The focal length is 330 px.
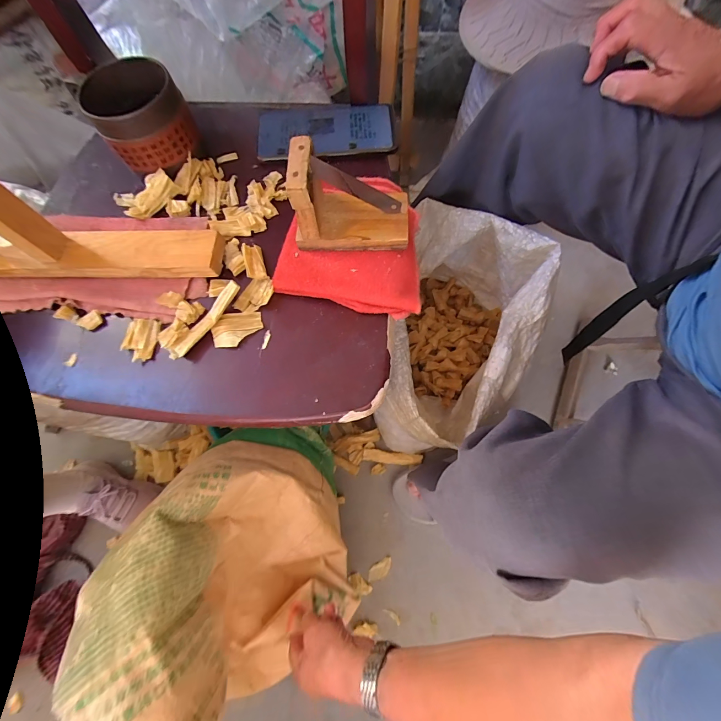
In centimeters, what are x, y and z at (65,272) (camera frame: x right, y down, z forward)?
(-30.1, -9.0, 34.0)

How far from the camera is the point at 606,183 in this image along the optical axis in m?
0.377

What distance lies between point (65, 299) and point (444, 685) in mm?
488

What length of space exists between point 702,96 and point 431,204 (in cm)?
30.7

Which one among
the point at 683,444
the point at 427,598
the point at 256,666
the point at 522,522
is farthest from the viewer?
the point at 427,598

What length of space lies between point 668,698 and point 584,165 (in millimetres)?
457

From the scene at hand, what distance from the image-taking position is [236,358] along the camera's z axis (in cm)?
31.9

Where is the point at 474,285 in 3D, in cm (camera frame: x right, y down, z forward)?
(21.8, -14.2, 63.5)

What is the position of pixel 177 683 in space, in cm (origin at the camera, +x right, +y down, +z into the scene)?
(-17.2, 30.4, 31.4)

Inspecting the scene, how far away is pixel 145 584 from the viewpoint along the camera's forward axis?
33.6 centimetres

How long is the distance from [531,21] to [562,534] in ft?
2.395

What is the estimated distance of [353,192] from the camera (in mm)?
314

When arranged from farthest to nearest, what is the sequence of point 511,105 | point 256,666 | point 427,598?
point 427,598, point 256,666, point 511,105

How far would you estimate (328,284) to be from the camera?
323 millimetres

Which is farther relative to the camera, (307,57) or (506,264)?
(307,57)

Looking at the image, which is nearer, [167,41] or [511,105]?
[511,105]

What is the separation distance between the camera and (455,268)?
612mm

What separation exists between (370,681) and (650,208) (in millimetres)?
558

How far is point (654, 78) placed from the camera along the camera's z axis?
1.013 feet

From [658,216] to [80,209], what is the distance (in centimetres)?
66.3

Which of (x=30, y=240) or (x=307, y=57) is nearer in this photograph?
(x=30, y=240)

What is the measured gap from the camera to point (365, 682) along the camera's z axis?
313 mm

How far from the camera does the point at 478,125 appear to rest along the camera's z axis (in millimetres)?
439
